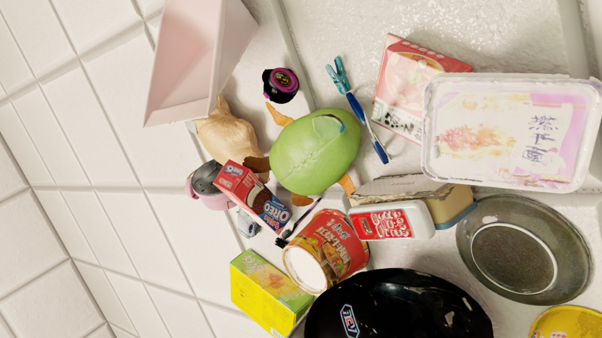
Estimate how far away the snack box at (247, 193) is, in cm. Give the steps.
Edge pixels: (221, 168), (286, 224)
Physical size across the line of sight ≈ 16.3 cm
Size in the image = sqrt((286 - 221)^2 + (224 - 168)^2) = 86 px
Focal length ≈ 520 px
Distance = focal length * physical size / size in the image = 520 * 16.3 / 86 = 98.6 cm
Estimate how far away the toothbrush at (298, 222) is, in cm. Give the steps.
Edge pixels: (281, 238), (322, 198)
Physical size across the line of sight ≈ 11.4 cm
Size in the image = sqrt((322 - 281)^2 + (238 - 198)^2) = 57 px
Distance = focal length * physical size / size in the image = 520 * 11.4 / 57 = 104.0 cm
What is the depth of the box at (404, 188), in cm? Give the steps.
Edge pixels: (362, 185), (470, 211)
Physical size across the line of sight ≈ 16.1 cm
Size in the image = sqrt((470 - 362)^2 + (211 - 185)^2) = 111 px
Distance = focal length * physical size / size in the image = 520 * 16.1 / 111 = 75.4 cm
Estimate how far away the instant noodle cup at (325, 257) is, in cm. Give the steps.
Edge pixels: (287, 274), (352, 226)
Physical size across the line of sight ≈ 14.9 cm
Size in the image = sqrt((352 - 287)^2 + (274 - 226)^2) = 81 px
Distance = focal length * physical size / size in the image = 520 * 14.9 / 81 = 95.7 cm
